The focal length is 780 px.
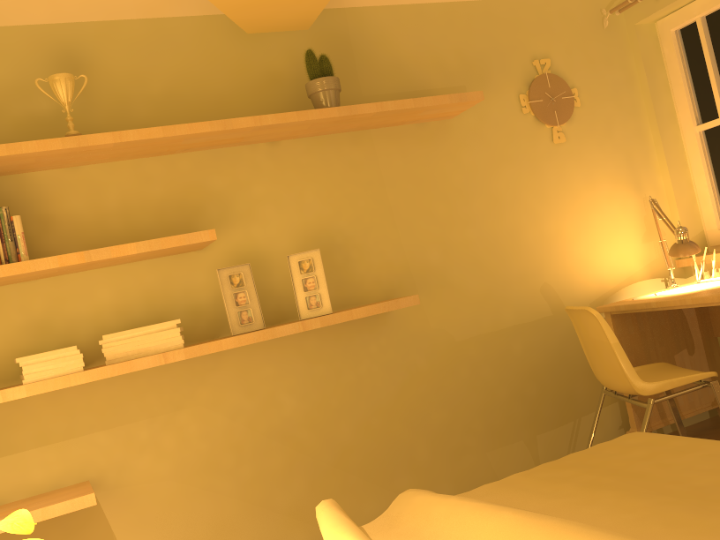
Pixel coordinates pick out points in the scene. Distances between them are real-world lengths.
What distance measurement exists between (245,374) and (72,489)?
754 mm

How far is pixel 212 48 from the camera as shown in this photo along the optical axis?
128 inches

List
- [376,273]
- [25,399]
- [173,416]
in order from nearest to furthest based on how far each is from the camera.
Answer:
[25,399] → [173,416] → [376,273]

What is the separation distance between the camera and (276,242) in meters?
3.27

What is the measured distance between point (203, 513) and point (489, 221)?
1797 mm

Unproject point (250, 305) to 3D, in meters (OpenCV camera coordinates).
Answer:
(-0.42, 0.14, 3.03)

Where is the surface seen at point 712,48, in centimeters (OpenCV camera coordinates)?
(176, -111, 385)

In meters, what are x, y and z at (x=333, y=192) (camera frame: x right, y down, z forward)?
(-0.12, -0.33, 3.39)

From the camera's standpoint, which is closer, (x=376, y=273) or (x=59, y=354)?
(x=59, y=354)

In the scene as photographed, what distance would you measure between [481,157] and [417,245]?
56 centimetres

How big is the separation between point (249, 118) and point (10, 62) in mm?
918

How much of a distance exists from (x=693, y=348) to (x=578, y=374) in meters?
0.61

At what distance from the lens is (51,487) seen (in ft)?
9.36

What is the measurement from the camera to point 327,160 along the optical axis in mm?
3398

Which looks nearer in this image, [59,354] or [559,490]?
[559,490]

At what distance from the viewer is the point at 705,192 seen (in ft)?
13.2

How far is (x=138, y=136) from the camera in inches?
110

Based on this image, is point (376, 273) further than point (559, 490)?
Yes

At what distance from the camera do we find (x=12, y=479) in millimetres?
2808

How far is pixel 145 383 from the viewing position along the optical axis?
3013 mm

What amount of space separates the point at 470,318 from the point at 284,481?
1.10 m

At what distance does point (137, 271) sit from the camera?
3.04m

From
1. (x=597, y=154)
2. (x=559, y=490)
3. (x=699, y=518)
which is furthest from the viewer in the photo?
(x=597, y=154)
